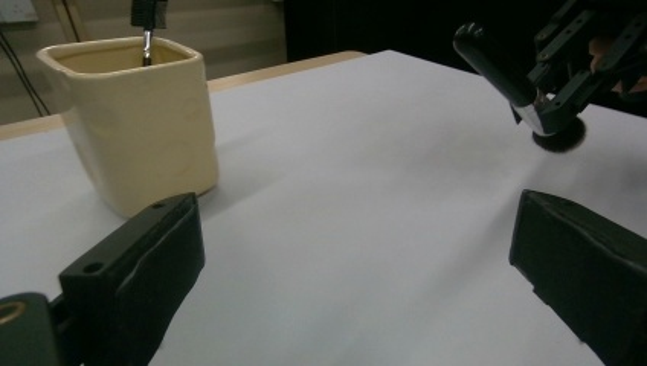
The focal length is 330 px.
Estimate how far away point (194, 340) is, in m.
0.175
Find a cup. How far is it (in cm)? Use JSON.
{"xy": [136, 109], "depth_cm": 19.8}
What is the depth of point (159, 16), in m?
0.251
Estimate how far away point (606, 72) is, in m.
0.207
